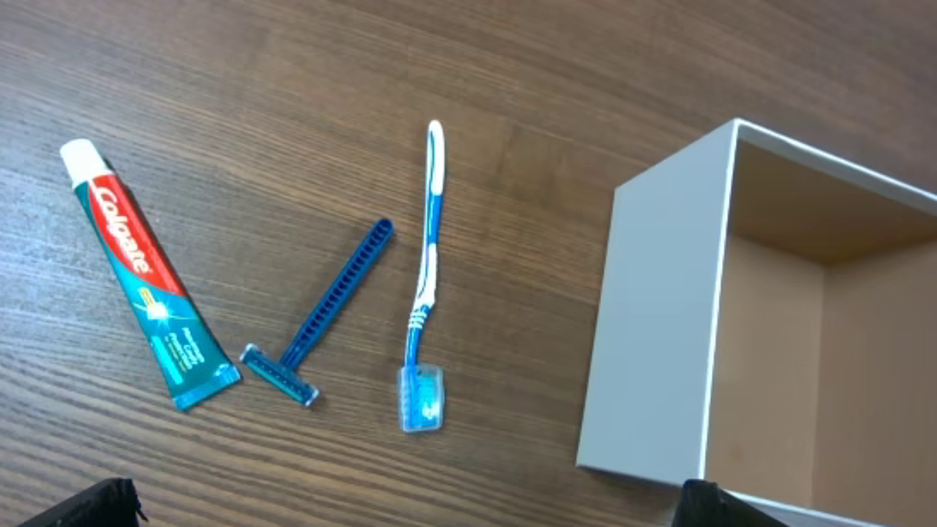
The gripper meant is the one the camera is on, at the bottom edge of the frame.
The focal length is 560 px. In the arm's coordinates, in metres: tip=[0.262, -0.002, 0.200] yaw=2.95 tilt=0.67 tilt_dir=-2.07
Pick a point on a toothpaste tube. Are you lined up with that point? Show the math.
Toothpaste tube: pixel (199, 371)
Going straight down, the gripper lands at: (310, 441)
Error right in the image: about -0.058 m
Error up in the image: about 0.035 m
Image right, in the arm's axes = (cos(yaw), sin(yaw)) = (cos(2.95), sin(2.95)) = (-0.982, 0.190)
Image up, in the arm's axes = (-sin(yaw), cos(yaw)) = (-0.190, -0.982)
Move = error right * image right + error up * image up = -0.058 * (-0.982, 0.190) + 0.035 * (-0.190, -0.982) = (0.050, -0.045) m
Goal = tip + move = (0.262, -0.002) + (0.050, -0.045) = (0.312, -0.047) m
Length of the move = sqrt(0.050^2 + (-0.045)^2) = 0.067 m
Lined up (within 0.02 m)? 0.067 >= 0.02, so no
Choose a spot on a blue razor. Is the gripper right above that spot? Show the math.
Blue razor: pixel (277, 371)
Going straight down, the gripper lands at: (310, 441)
Error right in the image: about -0.019 m
Error up in the image: about 0.036 m
Image right, in the arm's axes = (cos(yaw), sin(yaw)) = (cos(2.95), sin(2.95)) = (-0.982, 0.190)
Image up, in the arm's axes = (-sin(yaw), cos(yaw)) = (-0.190, -0.982)
Move = error right * image right + error up * image up = -0.019 * (-0.982, 0.190) + 0.036 * (-0.190, -0.982) = (0.012, -0.039) m
Goal = tip + move = (0.262, -0.002) + (0.012, -0.039) = (0.274, -0.041) m
Length of the move = sqrt(0.012^2 + (-0.039)^2) = 0.041 m
Lined up (within 0.02 m)? 0.041 >= 0.02, so no
